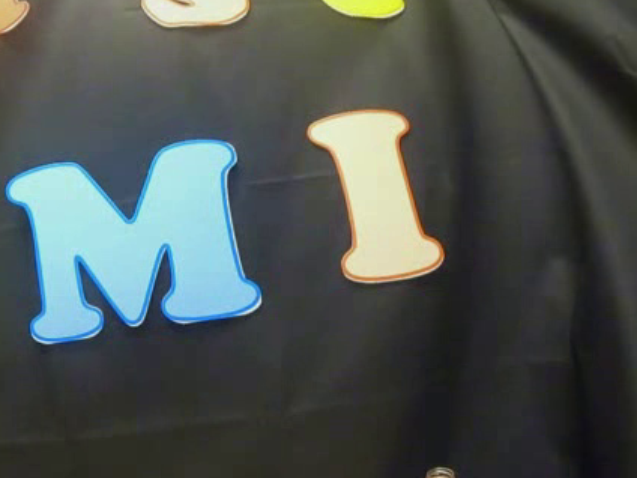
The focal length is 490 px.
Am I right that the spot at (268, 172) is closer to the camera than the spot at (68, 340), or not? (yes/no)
no

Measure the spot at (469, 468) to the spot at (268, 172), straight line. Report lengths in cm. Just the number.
62.2

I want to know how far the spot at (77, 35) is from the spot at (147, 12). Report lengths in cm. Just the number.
13.0

